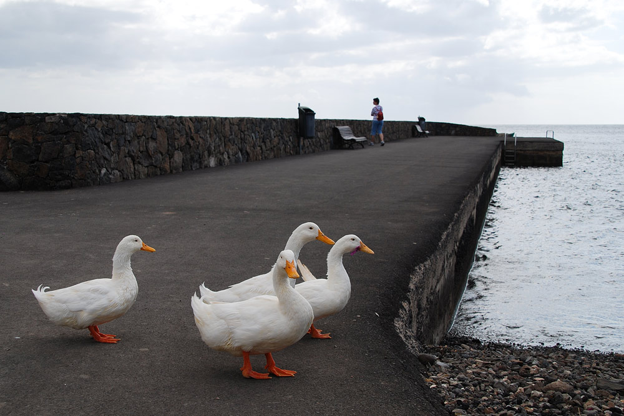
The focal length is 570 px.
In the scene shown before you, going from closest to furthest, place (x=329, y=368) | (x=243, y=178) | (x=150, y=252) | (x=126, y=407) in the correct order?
(x=126, y=407)
(x=329, y=368)
(x=150, y=252)
(x=243, y=178)

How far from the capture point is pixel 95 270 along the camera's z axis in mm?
4574

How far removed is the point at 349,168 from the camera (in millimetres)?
13672

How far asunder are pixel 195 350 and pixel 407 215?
456 cm

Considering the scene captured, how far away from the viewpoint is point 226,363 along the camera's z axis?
9.78 ft

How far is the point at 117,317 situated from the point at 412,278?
7.76ft

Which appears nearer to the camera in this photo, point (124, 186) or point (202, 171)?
point (124, 186)

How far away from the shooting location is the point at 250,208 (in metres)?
7.70

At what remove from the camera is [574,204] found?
52.5 feet

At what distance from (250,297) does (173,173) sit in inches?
368

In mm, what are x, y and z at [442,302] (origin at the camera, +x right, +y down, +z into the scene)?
(1371, 988, 5945)

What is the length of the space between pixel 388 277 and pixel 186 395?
7.49 ft

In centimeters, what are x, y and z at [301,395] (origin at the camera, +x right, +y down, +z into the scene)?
(-5, 86, 260)

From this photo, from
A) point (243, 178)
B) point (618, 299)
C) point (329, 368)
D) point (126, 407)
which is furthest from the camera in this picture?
point (243, 178)

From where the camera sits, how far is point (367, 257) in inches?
201

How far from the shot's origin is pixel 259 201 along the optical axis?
8297 millimetres

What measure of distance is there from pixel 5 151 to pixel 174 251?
5586mm

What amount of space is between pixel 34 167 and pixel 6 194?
0.66 meters

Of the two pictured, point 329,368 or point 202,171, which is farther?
point 202,171

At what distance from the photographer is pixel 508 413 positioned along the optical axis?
2900mm

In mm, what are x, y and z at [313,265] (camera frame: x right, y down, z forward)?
(13, 497, 4902)

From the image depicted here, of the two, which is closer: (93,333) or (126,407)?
(126,407)

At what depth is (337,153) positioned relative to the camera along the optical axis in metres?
19.8
